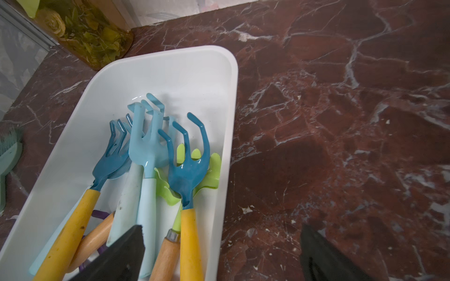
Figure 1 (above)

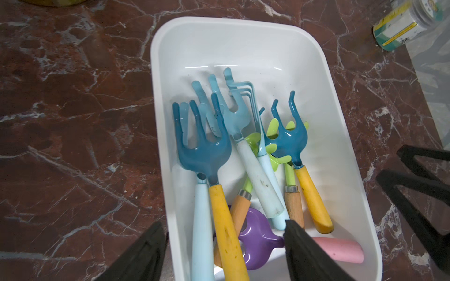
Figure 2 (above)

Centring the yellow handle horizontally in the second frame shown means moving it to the left.
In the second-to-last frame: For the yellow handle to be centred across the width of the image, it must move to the right.
